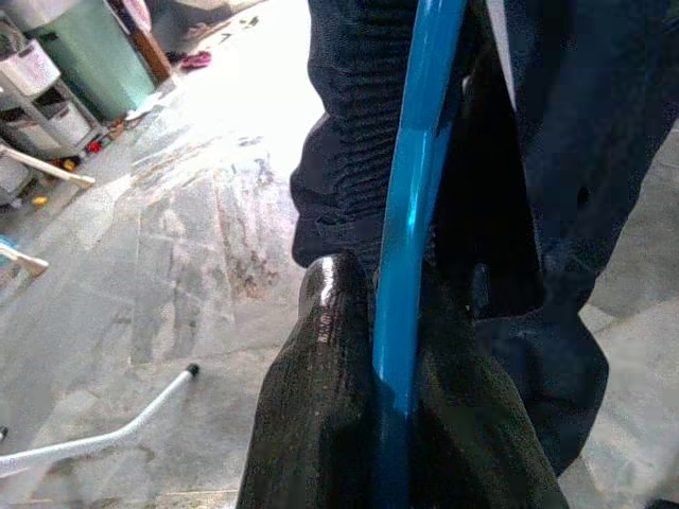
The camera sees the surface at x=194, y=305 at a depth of 47 in.
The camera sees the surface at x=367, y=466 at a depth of 2 in.
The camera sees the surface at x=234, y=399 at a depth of 38 in.
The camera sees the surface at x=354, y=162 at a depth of 6 in.
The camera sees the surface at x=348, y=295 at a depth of 3 in.
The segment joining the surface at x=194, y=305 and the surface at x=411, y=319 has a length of 48 in.
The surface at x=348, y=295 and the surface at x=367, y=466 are 1 in apart.
